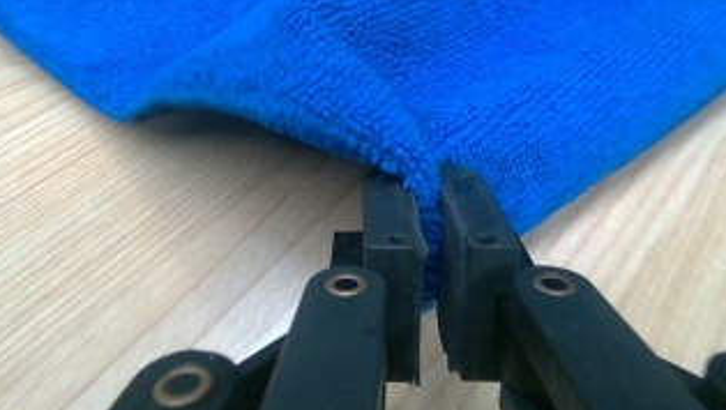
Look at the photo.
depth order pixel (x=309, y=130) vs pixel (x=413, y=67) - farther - Pixel (x=413, y=67)
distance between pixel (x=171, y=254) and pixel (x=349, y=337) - 83 mm
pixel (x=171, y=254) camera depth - 130 mm
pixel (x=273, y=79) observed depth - 107 mm
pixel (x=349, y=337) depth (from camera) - 62 mm
